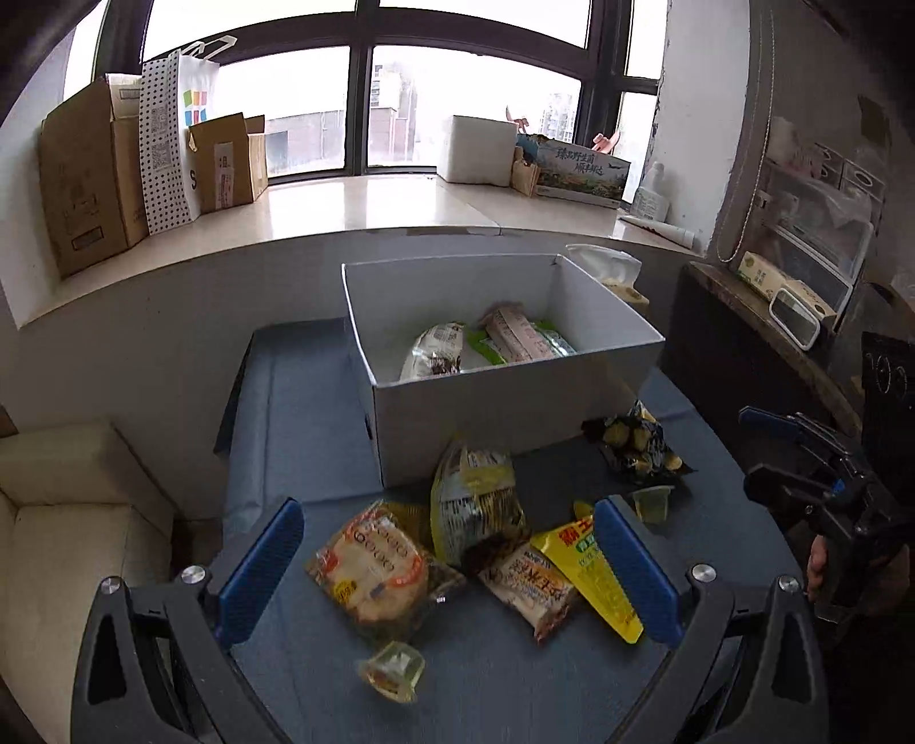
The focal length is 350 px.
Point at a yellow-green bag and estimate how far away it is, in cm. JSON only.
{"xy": [478, 503], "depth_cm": 23.0}
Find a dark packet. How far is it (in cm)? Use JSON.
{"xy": [635, 439], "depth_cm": 31.5}
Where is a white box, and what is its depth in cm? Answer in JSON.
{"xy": [457, 418], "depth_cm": 26.5}
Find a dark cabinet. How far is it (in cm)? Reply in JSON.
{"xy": [744, 343], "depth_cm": 93.6}
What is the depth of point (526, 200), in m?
0.680
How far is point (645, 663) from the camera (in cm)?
18.9
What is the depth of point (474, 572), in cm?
24.6
